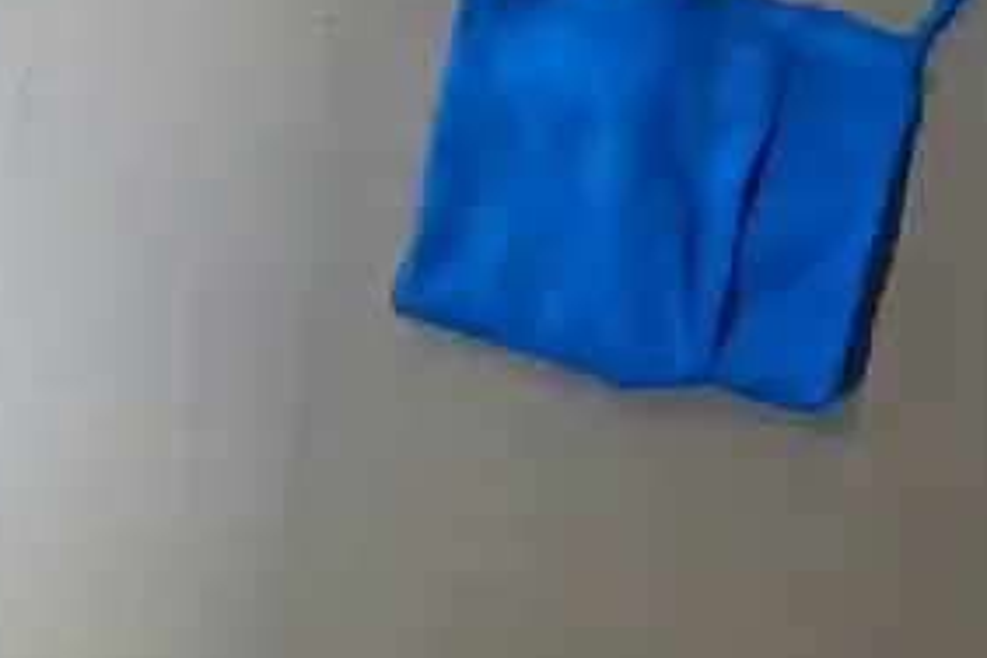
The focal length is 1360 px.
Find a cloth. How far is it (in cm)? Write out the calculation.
Pixel: (666, 148)
Endpoints: (445, 75), (899, 178)
Apparent size = √((899 − 445)² + (178 − 75)²) = 466 px
True size ≈ 16.8 cm
Depth = focal length × true size ÷ apparent size = 1360 × 16.8 ÷ 466 = 49.0 cm
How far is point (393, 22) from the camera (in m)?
0.502
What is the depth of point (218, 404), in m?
0.523
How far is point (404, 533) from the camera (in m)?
0.525
